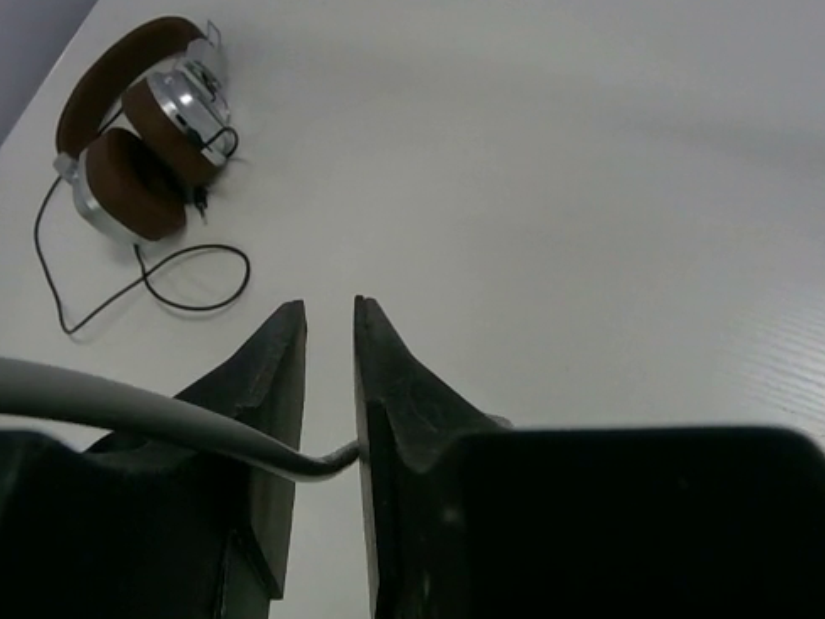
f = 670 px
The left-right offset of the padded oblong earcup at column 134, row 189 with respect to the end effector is 13 cm left.
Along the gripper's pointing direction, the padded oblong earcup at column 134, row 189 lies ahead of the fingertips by 21 cm.
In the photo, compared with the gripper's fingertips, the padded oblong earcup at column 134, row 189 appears higher.
